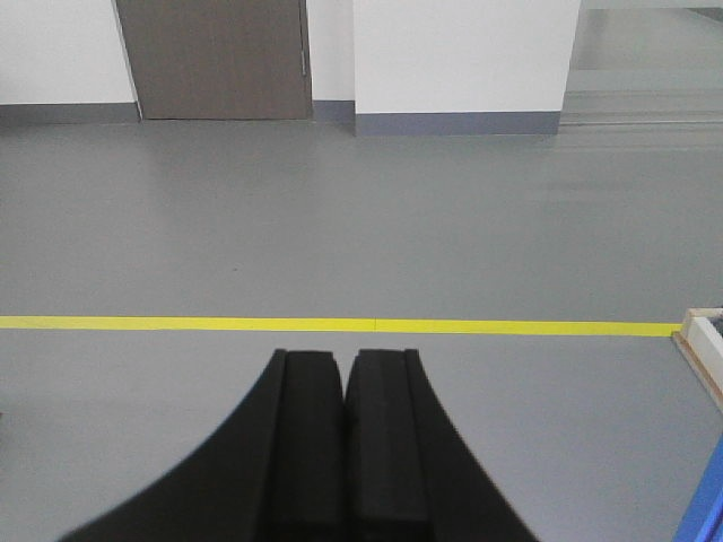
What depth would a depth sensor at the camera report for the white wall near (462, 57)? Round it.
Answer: approximately 2.5m
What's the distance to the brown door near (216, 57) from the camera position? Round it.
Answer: approximately 2.8m
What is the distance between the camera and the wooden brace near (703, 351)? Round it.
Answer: approximately 1.3m
